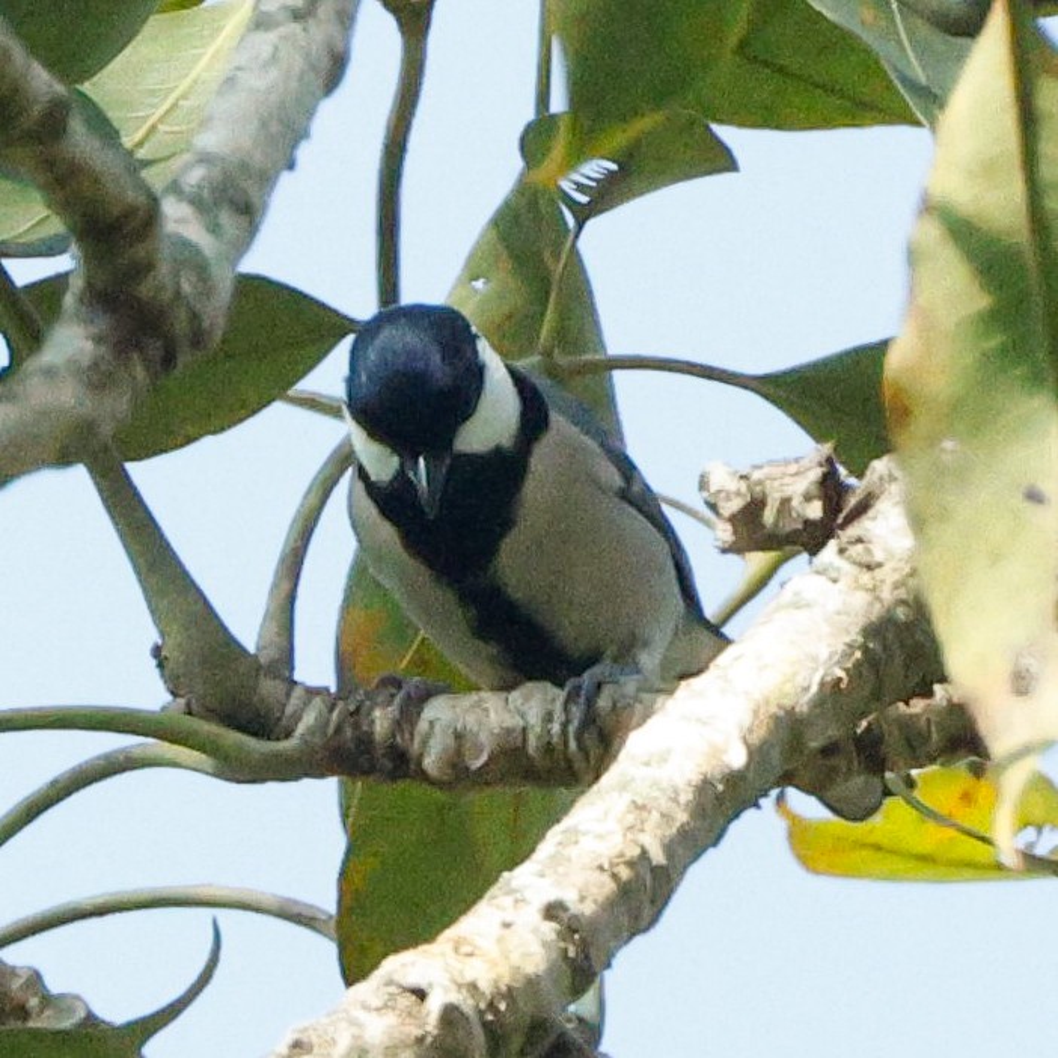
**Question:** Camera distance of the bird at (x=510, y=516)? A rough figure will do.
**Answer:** 541 millimeters

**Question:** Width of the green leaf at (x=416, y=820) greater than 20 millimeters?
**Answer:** yes

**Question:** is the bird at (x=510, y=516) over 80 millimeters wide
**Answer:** no

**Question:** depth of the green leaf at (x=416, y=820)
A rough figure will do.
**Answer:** 476 millimeters

